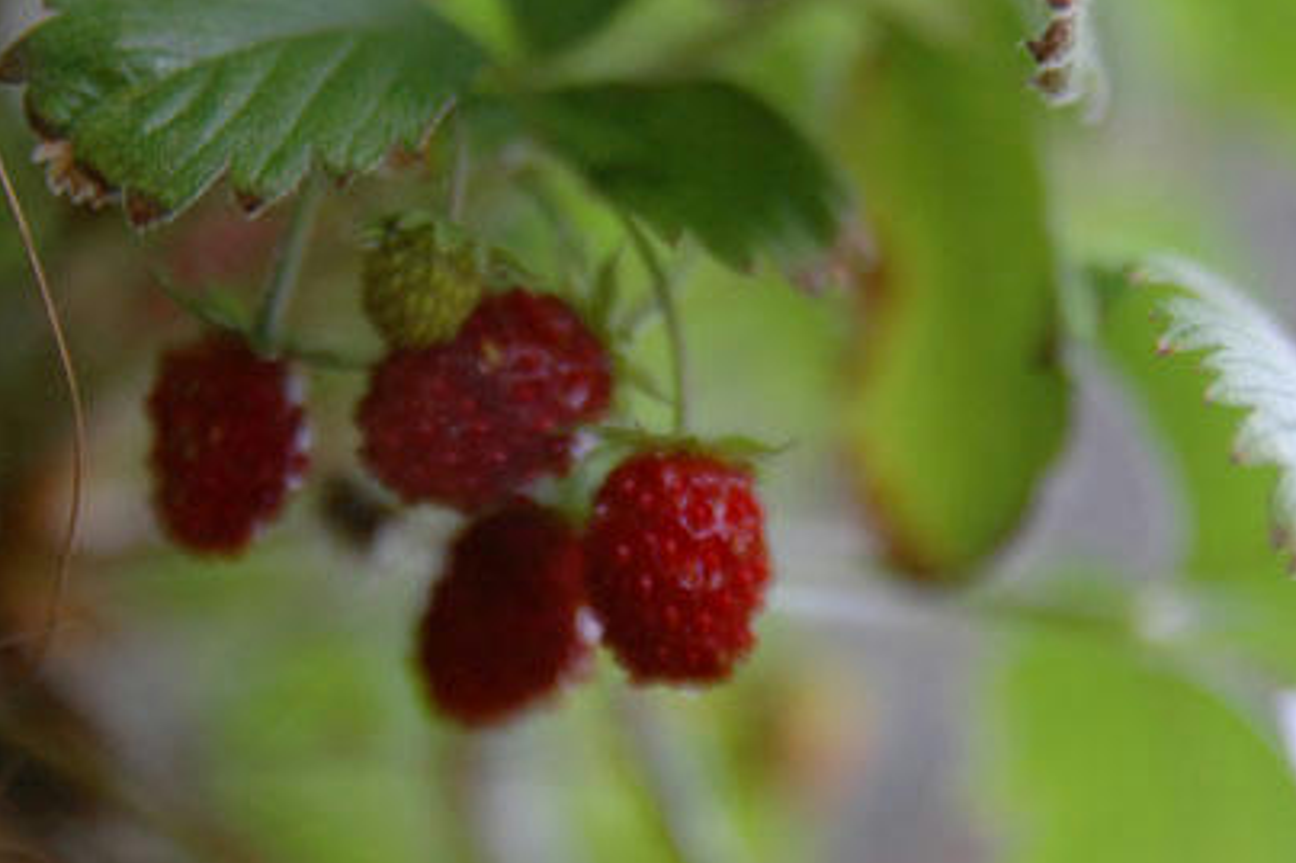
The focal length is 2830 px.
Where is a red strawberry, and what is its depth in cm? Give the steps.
Position in the image: (486, 402)
Edge pixels: (370, 466), (598, 341)
Span in the image = √((598 - 370)² + (466 - 341)²) = 260 px
Physical span ≈ 1.5 cm
Depth = focal length × physical span / span in the image = 2830 × 1.5 / 260 = 16.3 cm
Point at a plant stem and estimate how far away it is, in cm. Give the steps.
Position in the image: (668, 319)
Edge pixels: (630, 216), (688, 431)
Span in the image = √((688 - 630)² + (431 - 216)²) = 223 px
Physical span ≈ 1.3 cm
Depth = focal length × physical span / span in the image = 2830 × 1.3 / 223 = 16.5 cm
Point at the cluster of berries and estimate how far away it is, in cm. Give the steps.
Position in the image: (482, 466)
Edge pixels: (174, 351), (752, 614)
Span in the image = √((752 - 174)² + (614 - 351)²) = 635 px
Physical span ≈ 3.8 cm
Depth = focal length × physical span / span in the image = 2830 × 3.8 / 635 = 16.9 cm
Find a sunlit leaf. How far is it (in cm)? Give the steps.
Position in the image: (951, 299)
Edge pixels: (944, 49), (963, 575)
Span in the image = √((963 - 944)² + (575 - 49)²) = 526 px
Physical span ≈ 4.0 cm
Depth = focal length × physical span / span in the image = 2830 × 4.0 / 526 = 21.5 cm
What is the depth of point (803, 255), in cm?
17.9
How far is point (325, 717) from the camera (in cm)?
28.5
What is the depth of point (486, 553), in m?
0.176
